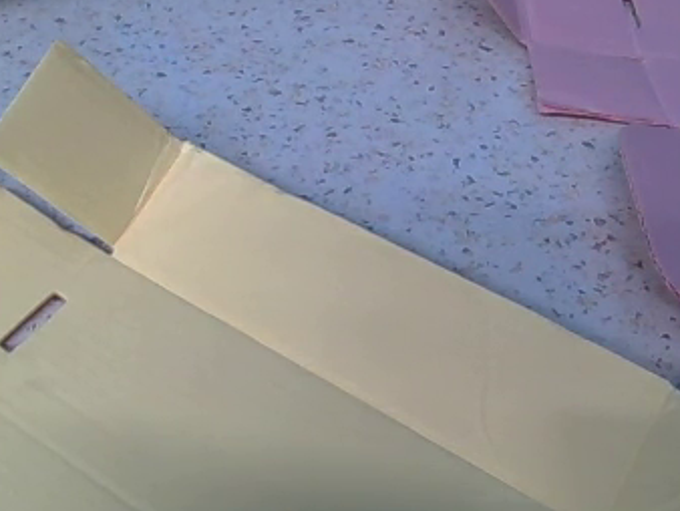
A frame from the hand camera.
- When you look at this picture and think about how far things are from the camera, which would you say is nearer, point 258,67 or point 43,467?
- Point 43,467.
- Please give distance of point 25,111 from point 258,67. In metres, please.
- 0.103m.
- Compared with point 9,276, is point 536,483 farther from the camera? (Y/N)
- N.
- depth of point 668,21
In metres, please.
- 0.301m.
